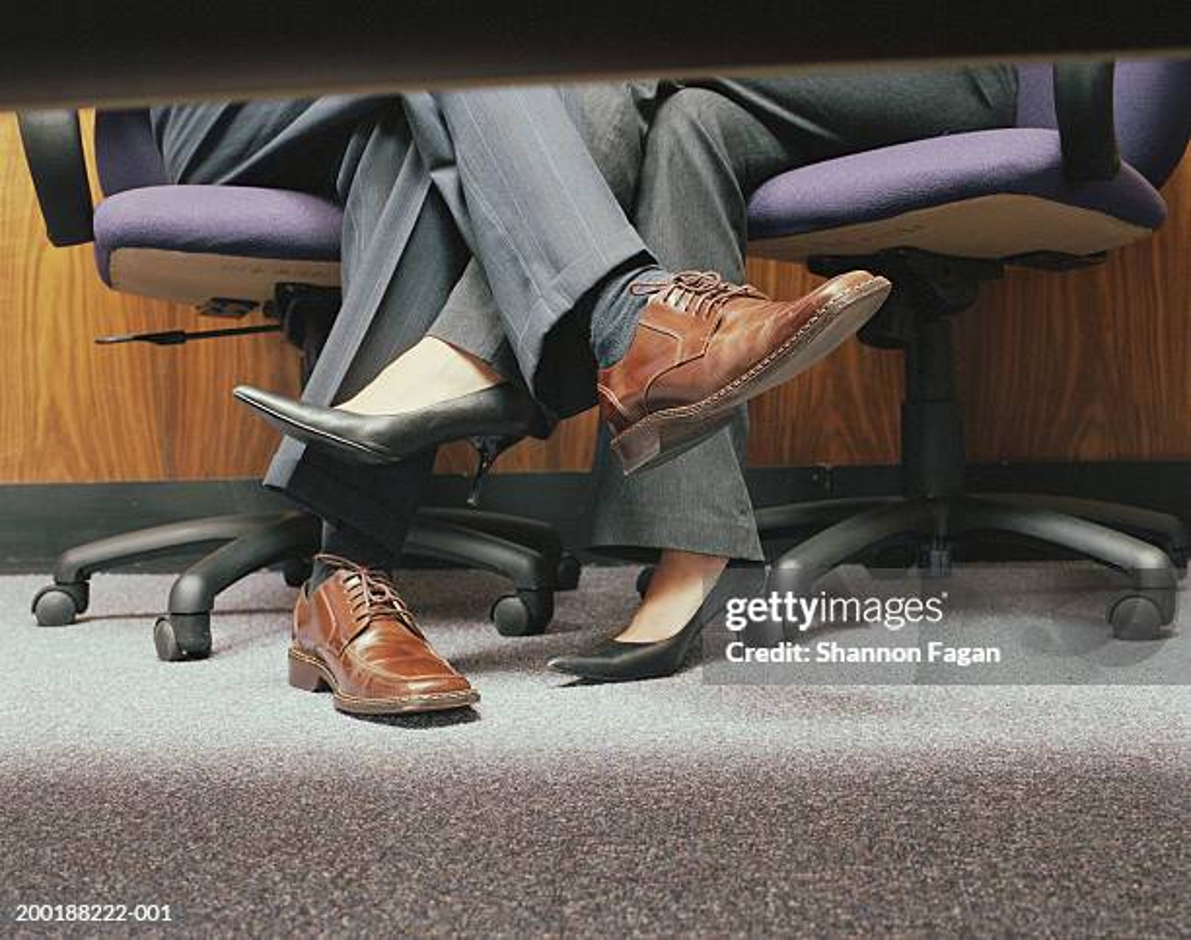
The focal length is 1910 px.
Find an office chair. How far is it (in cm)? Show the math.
Position in the image: (940, 275)
Endpoints: (937, 571), (1030, 65)
Apparent size = sqrt((1030 - 937)^2 + (571 - 65)^2) = 514 px
Real size: about 53.6 cm
Distance = focal length * real size / apparent size = 1910 * 53.6 / 514 = 199.2 cm
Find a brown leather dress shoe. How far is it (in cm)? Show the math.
Position in the image: (719, 357)
Endpoints: (606, 415), (882, 279)
Apparent size = sqrt((882 - 606)^2 + (415 - 279)^2) = 308 px
Real size: about 25.3 cm
Distance = focal length * real size / apparent size = 1910 * 25.3 / 308 = 156.9 cm
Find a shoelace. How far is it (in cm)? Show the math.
Position in the image: (697, 290)
Endpoints: (629, 289), (767, 296)
Apparent size = sqrt((767 - 629)^2 + (296 - 289)^2) = 138 px
Real size: about 11.6 cm
Distance = focal length * real size / apparent size = 1910 * 11.6 / 138 = 160.6 cm
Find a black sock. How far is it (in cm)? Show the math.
Position in the image: (619, 310)
Endpoints: (600, 366), (639, 259)
Apparent size = sqrt((639 - 600)^2 + (366 - 259)^2) = 114 px
Real size: about 9.7 cm
Distance = focal length * real size / apparent size = 1910 * 9.7 / 114 = 162.5 cm
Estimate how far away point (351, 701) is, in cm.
167.5
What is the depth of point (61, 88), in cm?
102.5
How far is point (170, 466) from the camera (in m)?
2.799
